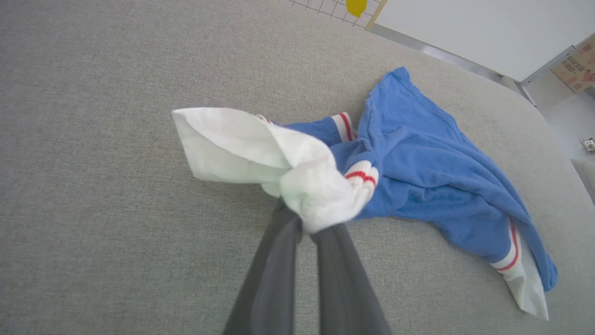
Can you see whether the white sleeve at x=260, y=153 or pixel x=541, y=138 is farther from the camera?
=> Pixel x=541, y=138.
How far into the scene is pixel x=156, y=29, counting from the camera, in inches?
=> 9.4 inches.
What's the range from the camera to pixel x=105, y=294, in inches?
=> 5.6 inches.
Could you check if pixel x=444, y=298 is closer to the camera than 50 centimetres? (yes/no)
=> Yes.
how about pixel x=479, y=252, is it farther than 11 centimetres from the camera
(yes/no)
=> Yes.
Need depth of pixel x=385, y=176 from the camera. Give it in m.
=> 0.209 metres.
